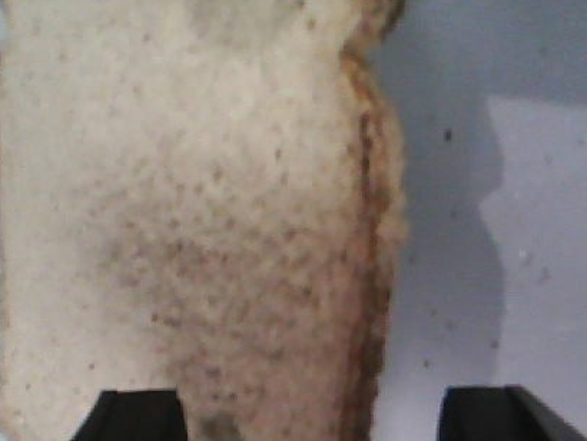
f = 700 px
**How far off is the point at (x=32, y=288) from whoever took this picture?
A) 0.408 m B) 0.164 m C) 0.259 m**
B) 0.164 m

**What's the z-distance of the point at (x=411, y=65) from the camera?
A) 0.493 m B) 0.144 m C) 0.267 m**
B) 0.144 m

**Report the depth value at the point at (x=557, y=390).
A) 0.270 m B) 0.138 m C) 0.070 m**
B) 0.138 m

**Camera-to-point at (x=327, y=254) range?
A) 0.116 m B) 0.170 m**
A) 0.116 m

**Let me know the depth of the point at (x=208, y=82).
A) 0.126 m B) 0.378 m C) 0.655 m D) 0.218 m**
A) 0.126 m

